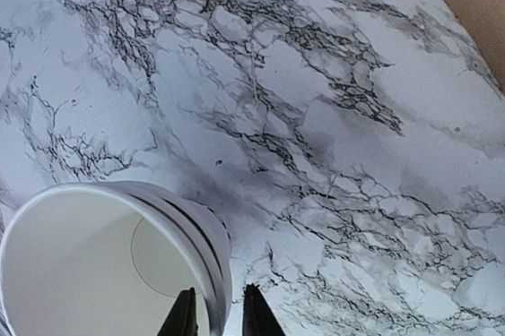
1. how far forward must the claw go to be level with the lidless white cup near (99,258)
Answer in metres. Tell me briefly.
Still 0.044m.
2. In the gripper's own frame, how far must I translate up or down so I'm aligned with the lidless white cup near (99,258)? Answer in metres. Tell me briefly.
You'd move 0.028m down.
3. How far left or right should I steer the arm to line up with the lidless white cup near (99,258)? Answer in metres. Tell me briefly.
Just about 0.061m to the left.
